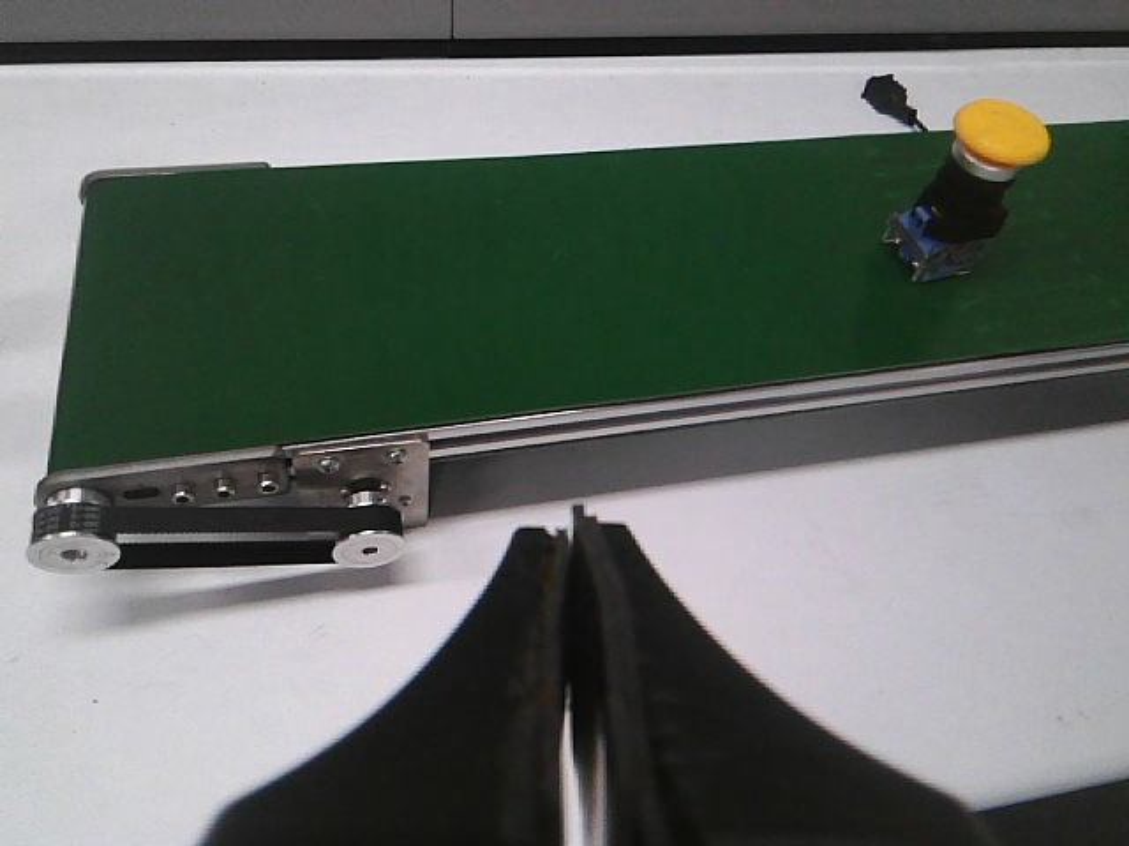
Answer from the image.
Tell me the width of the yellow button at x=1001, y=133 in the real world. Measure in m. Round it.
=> 0.04
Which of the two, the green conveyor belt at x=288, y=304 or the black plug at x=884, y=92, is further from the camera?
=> black plug
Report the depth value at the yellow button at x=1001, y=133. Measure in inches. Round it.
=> 14
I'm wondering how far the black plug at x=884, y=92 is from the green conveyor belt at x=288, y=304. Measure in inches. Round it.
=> 17
